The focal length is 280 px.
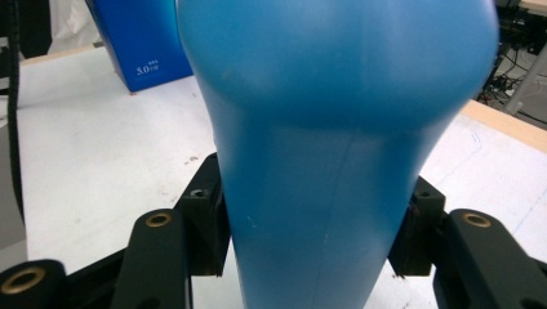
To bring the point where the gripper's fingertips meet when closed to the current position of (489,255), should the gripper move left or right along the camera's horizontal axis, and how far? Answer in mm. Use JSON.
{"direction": "right", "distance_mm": 35}

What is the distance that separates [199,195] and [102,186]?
265 millimetres

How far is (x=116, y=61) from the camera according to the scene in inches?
15.68

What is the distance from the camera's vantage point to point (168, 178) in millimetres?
298

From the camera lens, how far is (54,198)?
278mm

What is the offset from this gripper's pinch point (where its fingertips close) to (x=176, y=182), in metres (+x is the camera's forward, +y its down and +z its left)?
(0.181, 0.023, 0.111)

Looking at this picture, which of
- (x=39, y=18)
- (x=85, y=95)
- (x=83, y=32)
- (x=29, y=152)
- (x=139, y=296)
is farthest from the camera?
(x=83, y=32)

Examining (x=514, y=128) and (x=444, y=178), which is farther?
(x=514, y=128)

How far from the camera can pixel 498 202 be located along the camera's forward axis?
0.273m

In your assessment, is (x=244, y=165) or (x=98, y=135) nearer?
(x=244, y=165)

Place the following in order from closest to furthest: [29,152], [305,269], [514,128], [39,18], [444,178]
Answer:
[305,269]
[444,178]
[29,152]
[514,128]
[39,18]

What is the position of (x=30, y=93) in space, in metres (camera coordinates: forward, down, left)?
(0.428, -0.094, 0.373)

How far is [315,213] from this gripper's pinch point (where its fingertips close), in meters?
0.054

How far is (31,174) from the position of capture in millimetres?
303

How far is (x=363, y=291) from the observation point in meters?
0.089

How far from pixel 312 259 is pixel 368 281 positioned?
27 mm

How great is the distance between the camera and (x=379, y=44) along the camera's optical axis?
1.51 inches

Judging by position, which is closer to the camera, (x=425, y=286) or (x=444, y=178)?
(x=425, y=286)

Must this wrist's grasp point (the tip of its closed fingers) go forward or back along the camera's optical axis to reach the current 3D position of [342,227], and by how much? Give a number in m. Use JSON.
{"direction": "back", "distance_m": 0.050}

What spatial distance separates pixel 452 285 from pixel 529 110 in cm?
188.5

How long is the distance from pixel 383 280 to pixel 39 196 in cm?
33.3

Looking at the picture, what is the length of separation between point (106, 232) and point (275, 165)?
0.257 m

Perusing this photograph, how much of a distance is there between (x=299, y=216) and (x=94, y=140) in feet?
1.192

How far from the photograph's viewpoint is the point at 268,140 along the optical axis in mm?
48

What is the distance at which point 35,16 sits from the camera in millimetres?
1315

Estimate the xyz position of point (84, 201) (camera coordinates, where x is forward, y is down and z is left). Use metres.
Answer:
(0.276, 0.047, 0.187)

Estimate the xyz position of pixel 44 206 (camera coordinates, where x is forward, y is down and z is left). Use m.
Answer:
(0.271, 0.051, 0.222)
